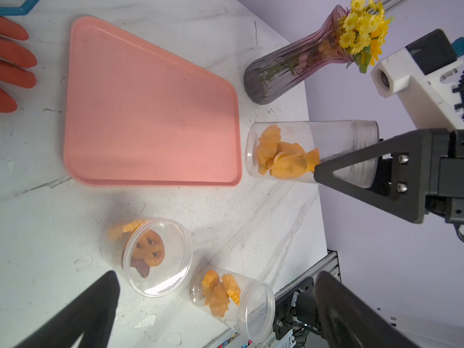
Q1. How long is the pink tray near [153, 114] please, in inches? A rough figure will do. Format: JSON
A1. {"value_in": 12}

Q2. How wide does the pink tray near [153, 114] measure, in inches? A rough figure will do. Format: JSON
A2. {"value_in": 9}

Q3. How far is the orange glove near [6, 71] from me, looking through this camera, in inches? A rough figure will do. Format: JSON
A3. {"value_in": 8}

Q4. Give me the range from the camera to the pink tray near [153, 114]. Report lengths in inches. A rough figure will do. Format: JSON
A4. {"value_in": 13}

